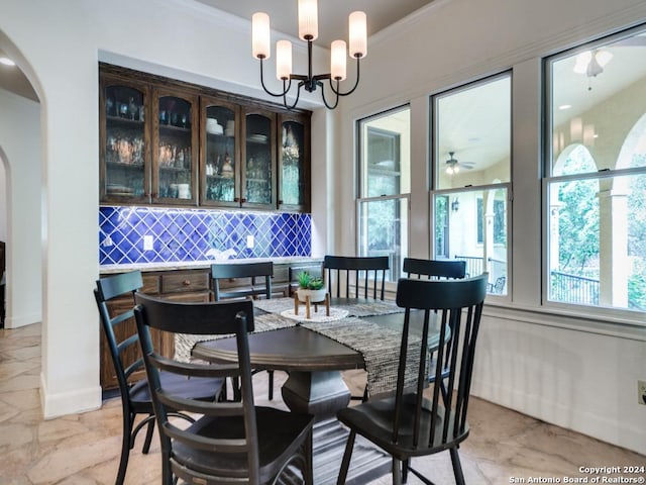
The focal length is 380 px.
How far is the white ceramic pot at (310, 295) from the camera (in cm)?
190.1
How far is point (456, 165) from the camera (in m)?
3.162
